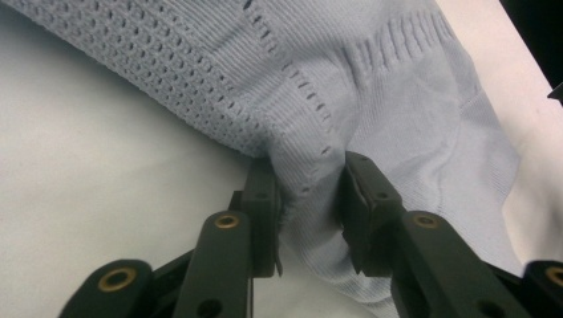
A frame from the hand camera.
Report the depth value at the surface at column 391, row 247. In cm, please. 7.4cm
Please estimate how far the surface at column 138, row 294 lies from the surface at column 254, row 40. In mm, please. 69mm
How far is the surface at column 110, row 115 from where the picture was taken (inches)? 3.9in
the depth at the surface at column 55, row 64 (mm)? 94mm
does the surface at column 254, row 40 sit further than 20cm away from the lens no
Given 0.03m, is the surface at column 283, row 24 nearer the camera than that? no
